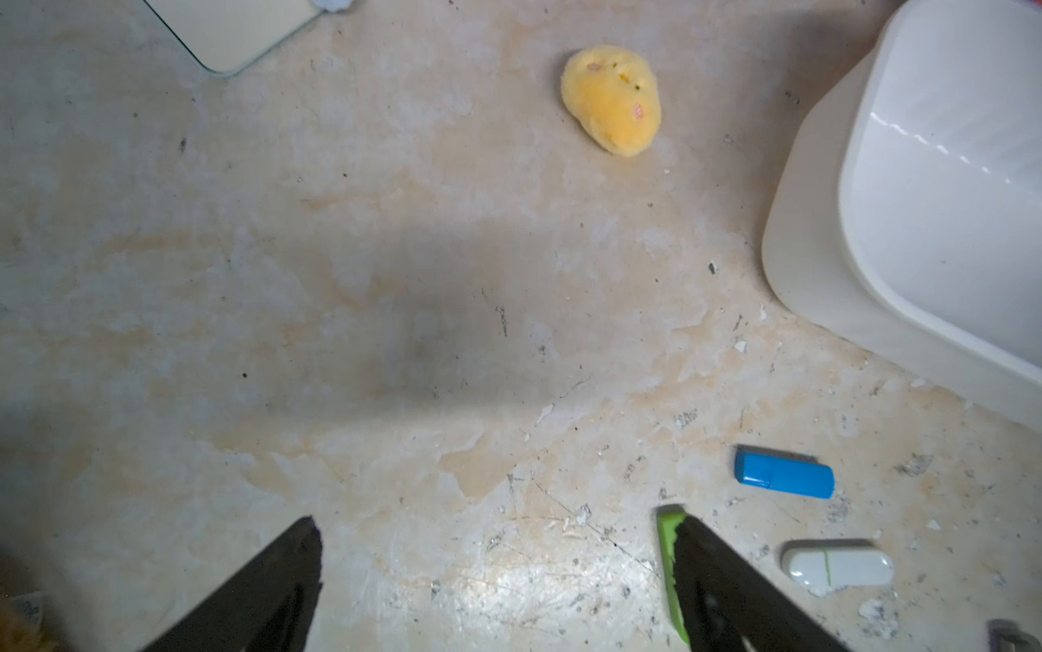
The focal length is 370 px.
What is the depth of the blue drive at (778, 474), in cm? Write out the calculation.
Real size ≈ 5.4 cm
Opposite edges: (734, 466), (834, 484)
Size in the image = √((834 - 734)² + (484 - 466)²) = 102 px
Distance from the camera = focal length · real size / size in the image = 370 · 5.4 / 102 = 19.6 cm
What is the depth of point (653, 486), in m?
0.203
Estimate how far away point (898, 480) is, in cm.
20.9
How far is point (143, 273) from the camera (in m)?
0.207
